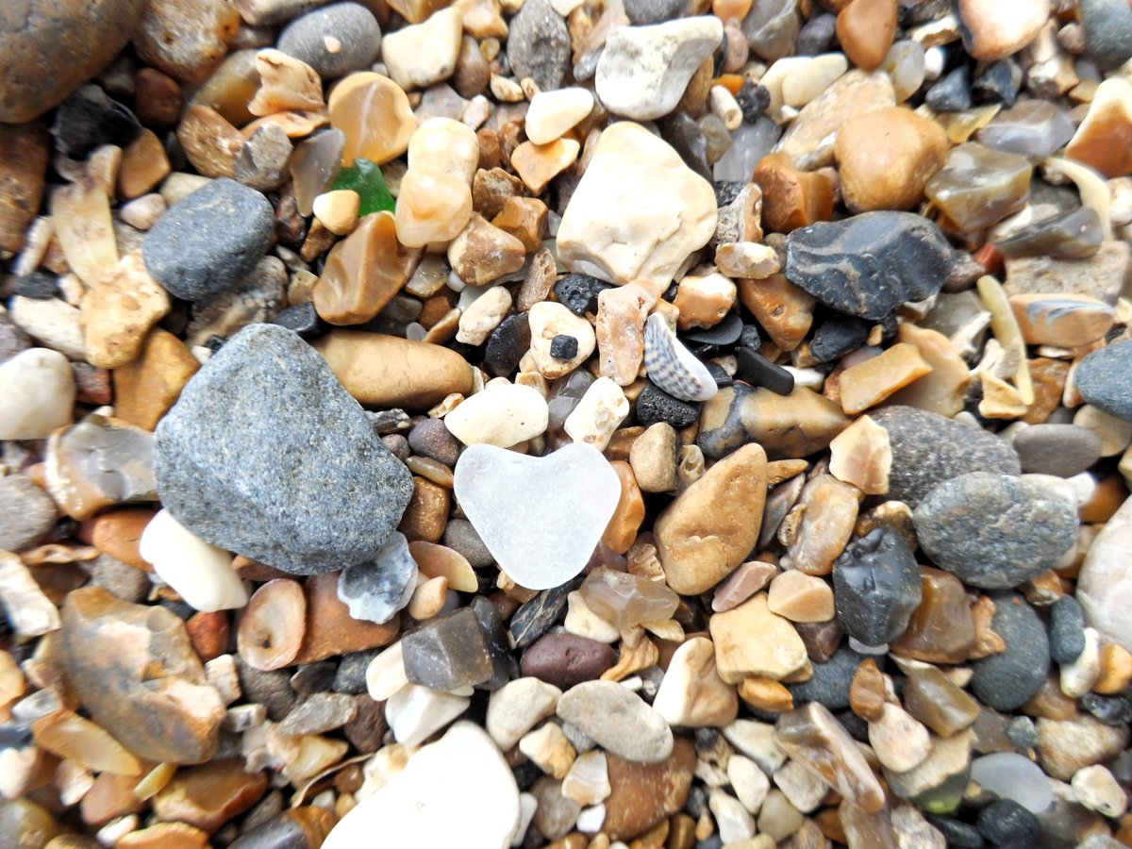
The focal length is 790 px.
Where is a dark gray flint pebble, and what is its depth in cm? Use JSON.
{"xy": [278, 459], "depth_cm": 11.3}
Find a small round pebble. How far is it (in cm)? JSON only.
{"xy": [209, 240], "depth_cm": 11.7}
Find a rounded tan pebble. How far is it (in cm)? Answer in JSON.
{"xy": [394, 369], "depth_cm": 12.6}
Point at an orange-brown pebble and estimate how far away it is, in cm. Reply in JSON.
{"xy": [363, 272], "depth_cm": 12.3}
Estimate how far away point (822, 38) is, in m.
0.140
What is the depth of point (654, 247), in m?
0.128
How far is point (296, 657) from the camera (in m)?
0.119
